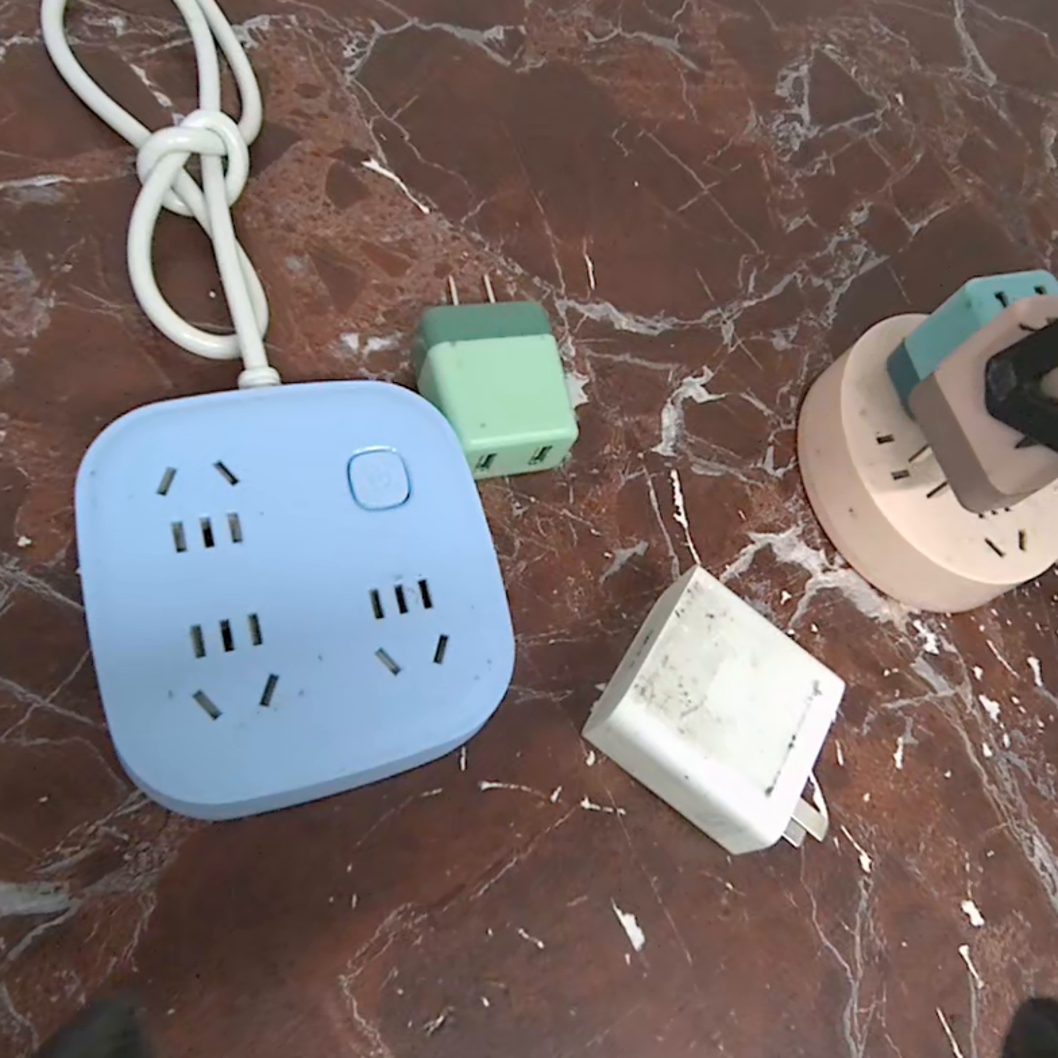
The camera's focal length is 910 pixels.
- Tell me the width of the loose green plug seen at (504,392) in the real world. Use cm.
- 4.3 centimeters
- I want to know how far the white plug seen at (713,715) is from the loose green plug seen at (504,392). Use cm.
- 10.7 centimeters
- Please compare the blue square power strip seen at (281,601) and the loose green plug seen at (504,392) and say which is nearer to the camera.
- the blue square power strip
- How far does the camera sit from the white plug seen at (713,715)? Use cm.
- 25.0 centimeters
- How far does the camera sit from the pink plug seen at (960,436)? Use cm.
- 26.3 centimeters
